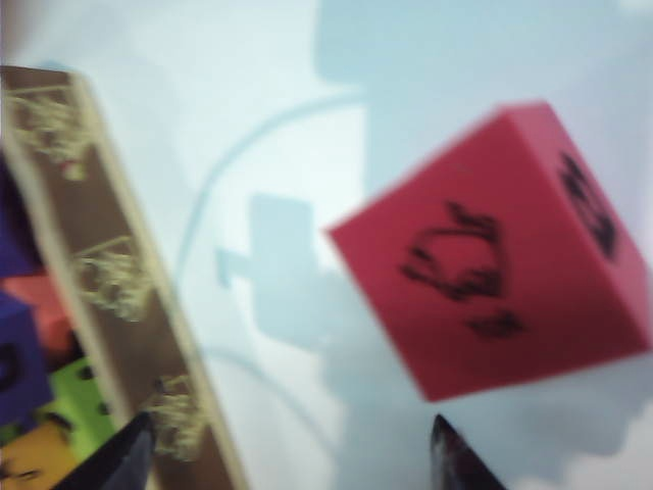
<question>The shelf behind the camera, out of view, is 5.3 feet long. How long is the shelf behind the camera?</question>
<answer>The shelf is 5.3 feet long.</answer>
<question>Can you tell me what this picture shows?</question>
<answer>A red cube with black markings is near dark gripper tips over a white and pale blue surface, beside a brown-edged container of colourful blocks.</answer>
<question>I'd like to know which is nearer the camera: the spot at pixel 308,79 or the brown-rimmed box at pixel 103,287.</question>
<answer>The spot at pixel 308,79</answer>
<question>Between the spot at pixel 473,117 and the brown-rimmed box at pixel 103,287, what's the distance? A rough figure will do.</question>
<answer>About 0.17 meters</answer>
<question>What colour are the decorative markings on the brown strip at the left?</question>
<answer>Pale yellow or gold</answer>
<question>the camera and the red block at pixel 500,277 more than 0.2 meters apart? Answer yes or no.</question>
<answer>No</answer>
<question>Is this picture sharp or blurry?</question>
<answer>Quite blurry</answer>
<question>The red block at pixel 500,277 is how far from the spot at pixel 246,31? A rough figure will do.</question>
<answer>About 0.13 meters</answer>
